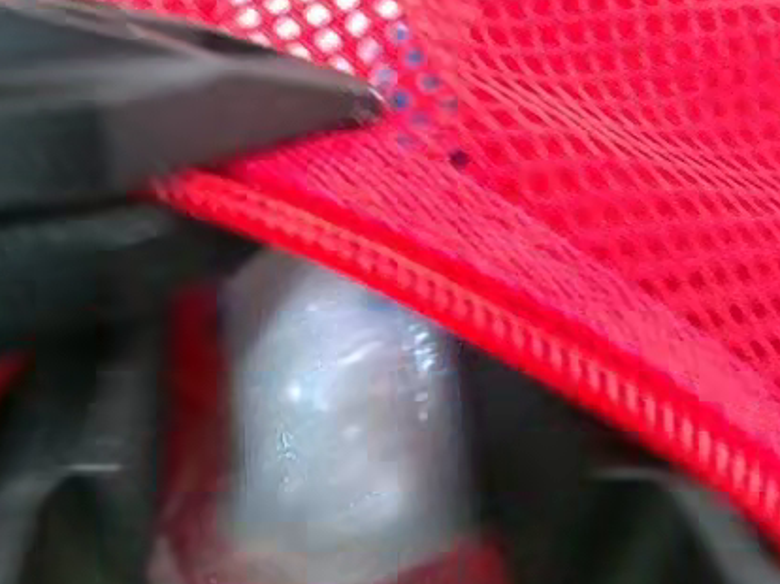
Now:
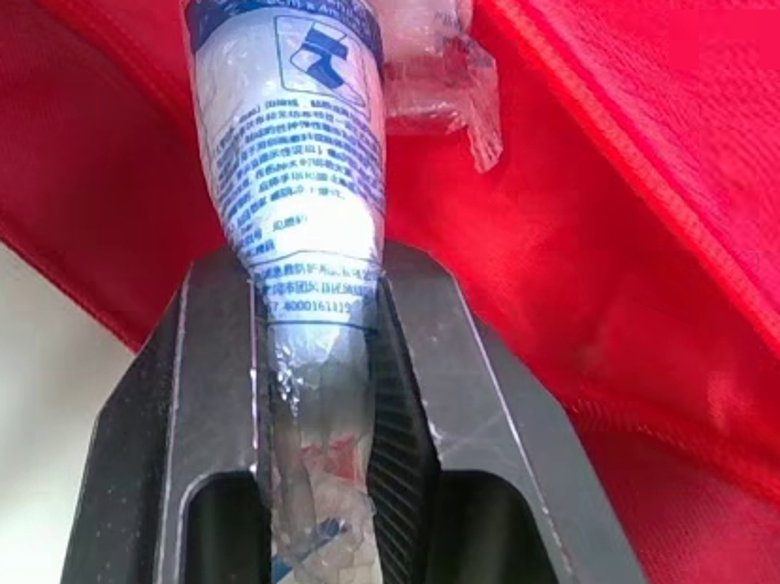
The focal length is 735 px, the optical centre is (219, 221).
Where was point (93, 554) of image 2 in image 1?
on the gripper
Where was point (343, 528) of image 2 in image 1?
moved
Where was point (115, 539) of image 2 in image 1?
on the gripper
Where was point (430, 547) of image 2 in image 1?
on the gripper
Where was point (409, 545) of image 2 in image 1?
on the gripper
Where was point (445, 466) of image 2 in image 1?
on the gripper
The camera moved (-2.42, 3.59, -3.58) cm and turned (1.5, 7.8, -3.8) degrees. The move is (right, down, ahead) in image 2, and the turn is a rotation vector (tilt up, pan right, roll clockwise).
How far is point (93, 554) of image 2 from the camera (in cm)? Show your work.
In image 1: it moves with the camera, so can't triangulate
Estimated depth ≈ 5.5 cm
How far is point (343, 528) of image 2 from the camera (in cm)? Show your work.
In image 1: it moved, so can't triangulate
Estimated depth ≈ 7.7 cm
